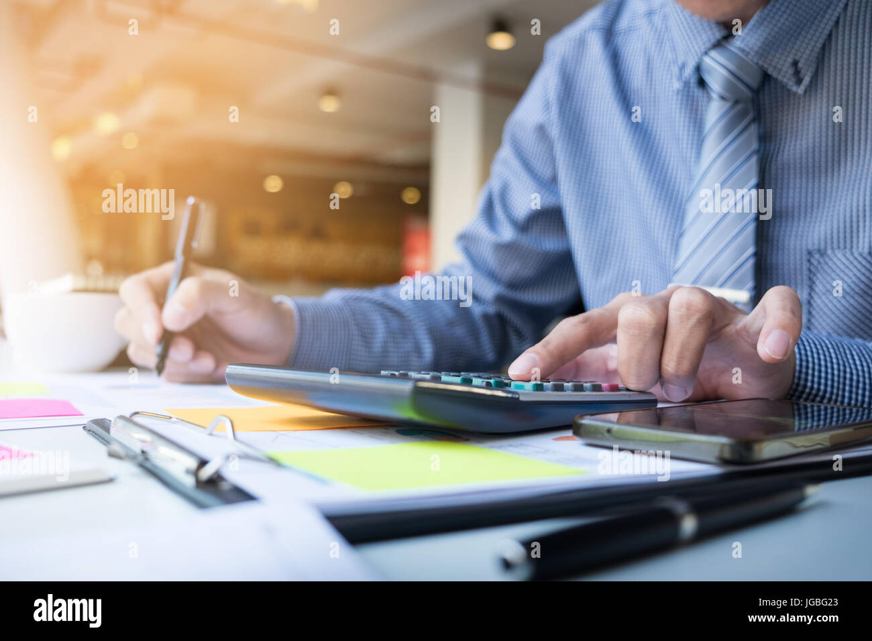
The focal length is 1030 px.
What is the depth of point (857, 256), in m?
0.738
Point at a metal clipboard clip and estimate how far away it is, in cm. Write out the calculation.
Position in the image: (177, 455)
Opposite edges: (86, 424), (280, 466)
Size in the image = √((280 - 86)² + (466 - 424)²) = 198 px
Physical size ≈ 7.2 cm
Distance = focal length · physical size / size in the image = 1030 · 7.2 / 198 = 37.5 cm
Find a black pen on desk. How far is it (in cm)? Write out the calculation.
Position in the image: (646, 530)
Opposite edges: (502, 566), (816, 487)
Size in the image = √((816 - 502)² + (566 - 487)²) = 324 px
Physical size ≈ 10.2 cm
Distance = focal length · physical size / size in the image = 1030 · 10.2 / 324 = 32.4 cm
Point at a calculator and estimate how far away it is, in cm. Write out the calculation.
Position in the image: (438, 395)
Opposite edges: (229, 385), (654, 405)
Size in the image = √((654 - 229)² + (405 - 385)²) = 425 px
Physical size ≈ 18.7 cm
Distance = focal length · physical size / size in the image = 1030 · 18.7 / 425 = 45.3 cm
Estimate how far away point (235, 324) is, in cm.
73.8
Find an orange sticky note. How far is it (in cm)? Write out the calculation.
Position in the image: (272, 418)
Opposite edges: (164, 410), (384, 424)
Size in the image = √((384 - 164)² + (424 - 410)²) = 220 px
Physical size ≈ 10.8 cm
Distance = focal length · physical size / size in the image = 1030 · 10.8 / 220 = 50.6 cm
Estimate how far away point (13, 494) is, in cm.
35.1
